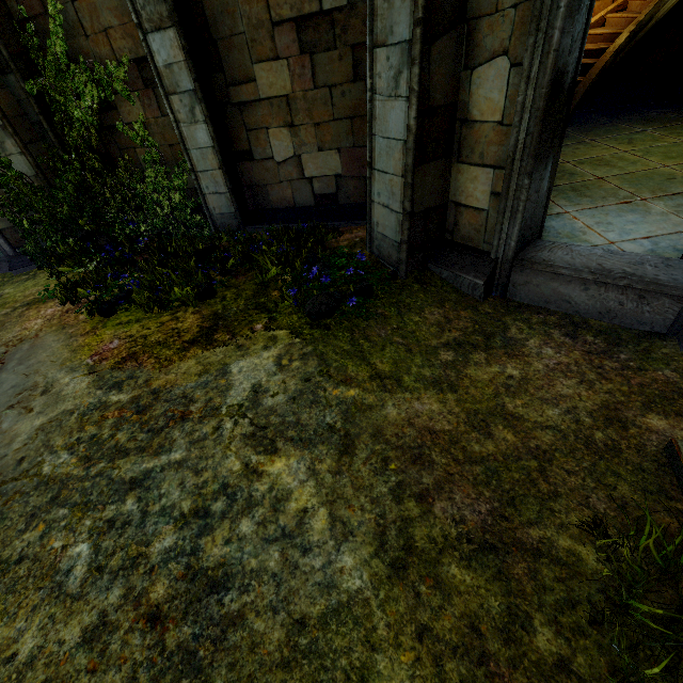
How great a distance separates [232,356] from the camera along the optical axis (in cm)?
388

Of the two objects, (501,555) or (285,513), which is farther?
(285,513)

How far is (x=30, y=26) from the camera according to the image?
5.97 meters

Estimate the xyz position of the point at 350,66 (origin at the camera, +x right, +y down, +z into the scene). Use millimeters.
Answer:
(135, -4099, 5094)

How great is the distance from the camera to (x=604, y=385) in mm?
3146

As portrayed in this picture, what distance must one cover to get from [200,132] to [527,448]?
21.9 ft

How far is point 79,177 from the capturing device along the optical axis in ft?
22.1

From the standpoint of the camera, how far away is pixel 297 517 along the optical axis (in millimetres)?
2564

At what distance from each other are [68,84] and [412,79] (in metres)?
6.83

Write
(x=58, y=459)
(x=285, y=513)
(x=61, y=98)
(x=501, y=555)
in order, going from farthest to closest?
1. (x=61, y=98)
2. (x=58, y=459)
3. (x=285, y=513)
4. (x=501, y=555)

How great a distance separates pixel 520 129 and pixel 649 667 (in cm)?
407

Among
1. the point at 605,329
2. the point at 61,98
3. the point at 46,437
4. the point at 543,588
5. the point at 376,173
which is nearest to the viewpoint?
the point at 543,588

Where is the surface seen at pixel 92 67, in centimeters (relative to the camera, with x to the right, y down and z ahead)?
(-453, -498, 621)

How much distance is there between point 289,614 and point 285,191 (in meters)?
6.38

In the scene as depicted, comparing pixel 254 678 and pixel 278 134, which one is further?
pixel 278 134

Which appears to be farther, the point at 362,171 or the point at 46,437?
the point at 362,171

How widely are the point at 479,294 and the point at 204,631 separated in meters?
4.18

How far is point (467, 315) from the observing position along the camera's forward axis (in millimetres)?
4188

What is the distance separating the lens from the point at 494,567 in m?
2.18

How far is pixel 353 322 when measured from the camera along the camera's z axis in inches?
160

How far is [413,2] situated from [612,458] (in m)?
4.23

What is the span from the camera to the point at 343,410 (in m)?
3.20

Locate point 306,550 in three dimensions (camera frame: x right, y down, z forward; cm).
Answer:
(-24, 146, 239)
